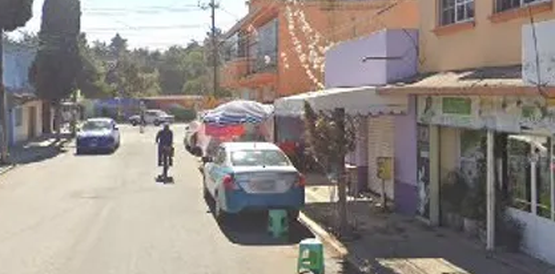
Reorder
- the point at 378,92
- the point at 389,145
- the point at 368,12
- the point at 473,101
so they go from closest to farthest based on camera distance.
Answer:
the point at 473,101 → the point at 378,92 → the point at 389,145 → the point at 368,12

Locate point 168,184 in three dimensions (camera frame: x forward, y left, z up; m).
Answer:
(21.51, 3.32, -1.43)

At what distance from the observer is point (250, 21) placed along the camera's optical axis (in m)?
39.8

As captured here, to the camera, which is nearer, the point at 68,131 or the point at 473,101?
the point at 473,101

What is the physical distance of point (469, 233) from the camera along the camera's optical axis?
41.3 feet

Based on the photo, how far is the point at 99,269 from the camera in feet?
33.9

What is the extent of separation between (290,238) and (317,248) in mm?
2718

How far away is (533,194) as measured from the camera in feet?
36.2

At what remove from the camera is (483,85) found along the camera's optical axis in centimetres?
998

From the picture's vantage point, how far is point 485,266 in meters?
10.5

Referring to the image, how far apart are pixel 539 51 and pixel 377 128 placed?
30.0ft

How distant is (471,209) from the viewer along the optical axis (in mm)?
12305

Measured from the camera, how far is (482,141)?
12.3m

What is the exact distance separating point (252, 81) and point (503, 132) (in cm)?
2904

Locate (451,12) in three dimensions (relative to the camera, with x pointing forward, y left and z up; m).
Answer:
(13.74, -3.37, 2.41)

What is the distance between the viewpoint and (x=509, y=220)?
11.6 meters

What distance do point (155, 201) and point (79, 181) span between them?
537cm

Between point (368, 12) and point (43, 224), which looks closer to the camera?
point (43, 224)

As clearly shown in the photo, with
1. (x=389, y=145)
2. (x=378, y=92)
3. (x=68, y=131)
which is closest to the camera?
(x=378, y=92)

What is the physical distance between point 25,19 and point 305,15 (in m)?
12.5

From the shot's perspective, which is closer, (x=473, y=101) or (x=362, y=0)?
(x=473, y=101)

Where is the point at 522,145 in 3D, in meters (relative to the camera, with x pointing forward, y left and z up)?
(11.21, -3.81, -0.13)

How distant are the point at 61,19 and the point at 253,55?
12478mm
